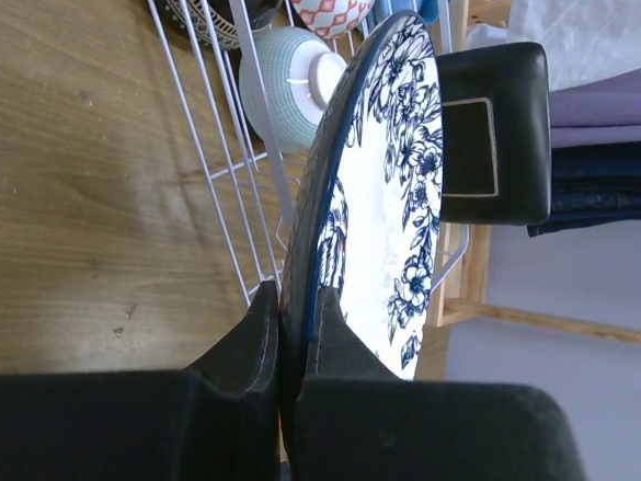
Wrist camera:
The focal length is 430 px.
depth of the point at (168, 361) Answer: ~34.7 centimeters.
Estimate the camera's range to the point at (44, 155). Answer: ~26.6 centimeters.
So is the point at (217, 139) further from the camera than 73 centimeters, would you say? True or false? Answer: False.
what is distance of the point at (311, 217) to the camera Answer: ~10.5 centimeters.
Distance between the point at (168, 361) and the point at (217, 139) please Answer: ~19.0 centimeters.
Estimate depth: the point at (576, 275). Answer: ~75.9 centimeters.
